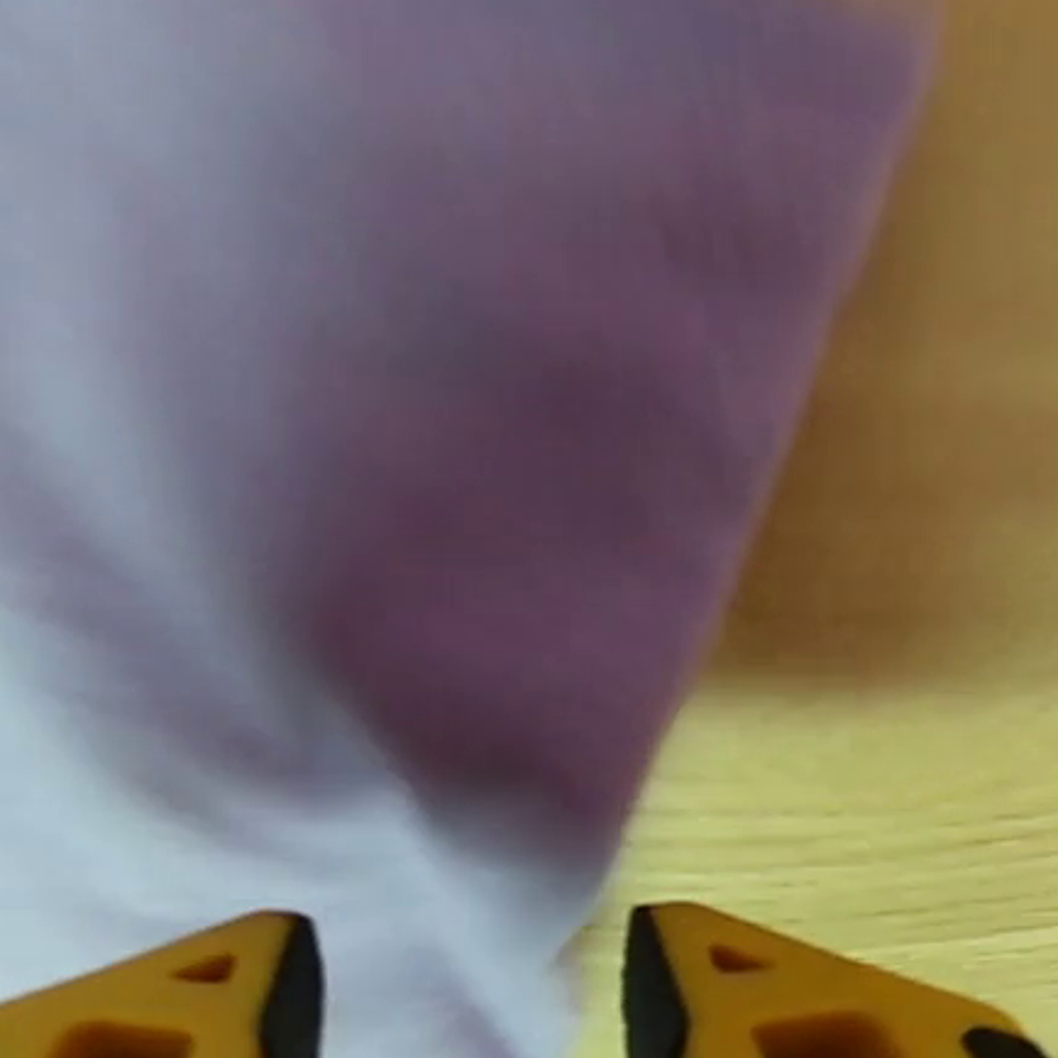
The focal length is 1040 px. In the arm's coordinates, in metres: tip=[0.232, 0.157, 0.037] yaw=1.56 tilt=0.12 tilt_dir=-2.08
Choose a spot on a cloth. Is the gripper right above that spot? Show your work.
Cloth: pixel (150, 250)
Where the gripper would land: (503, 781)
Error right in the image ~ -0.033 m
Error up in the image ~ 0.061 m
Image right, in the arm's axes = (cos(yaw), sin(yaw)) = (cos(1.56), sin(1.56)) = (0.011, 1.000)
Image up, in the arm's axes = (-sin(yaw), cos(yaw)) = (-1.000, 0.011)
Move = error right * image right + error up * image up = -0.033 * (0.011, 1.000) + 0.061 * (-1.000, 0.011) = (-0.061, -0.032) m
Target = tip + move = (0.232, 0.157) + (-0.061, -0.032) = (0.171, 0.125) m
Distance to move = sqrt((-0.061)**2 + (-0.032)**2) = 0.069 m
Lined up (within 0.02 m)? 0.069 >= 0.02, so no
